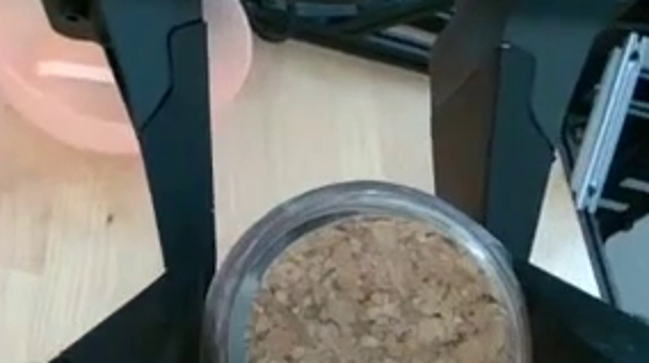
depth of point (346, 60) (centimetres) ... 61.6
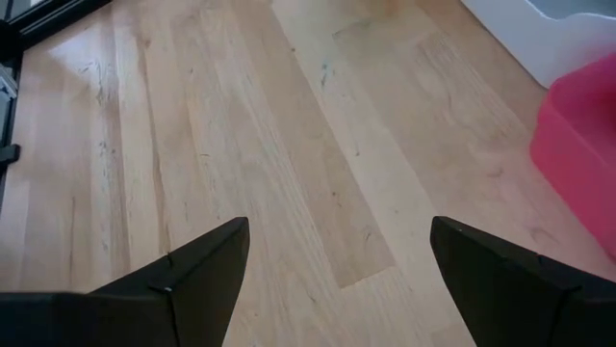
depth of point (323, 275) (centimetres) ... 24.6
